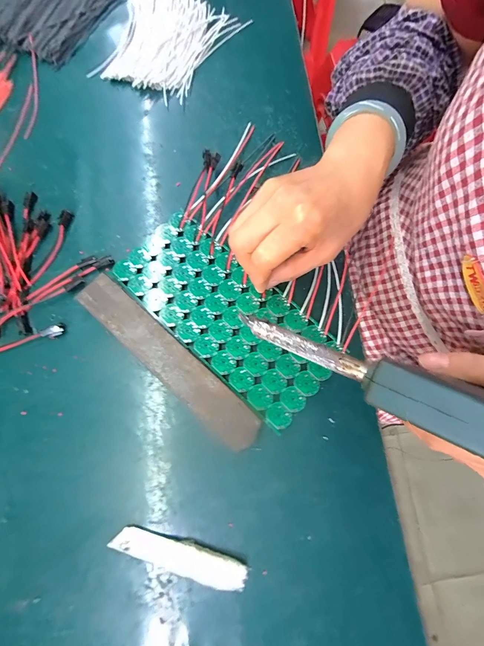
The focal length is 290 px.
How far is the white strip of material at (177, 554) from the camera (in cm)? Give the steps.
Edge pixels: (118, 533), (246, 580)
Actual size ≈ 10.5 cm
Size in the image = √((246 − 118)² + (580 − 533)²) = 136 px
Distance from the camera = focal length × actual size / size in the image = 290 × 10.5 / 136 = 22.4 cm
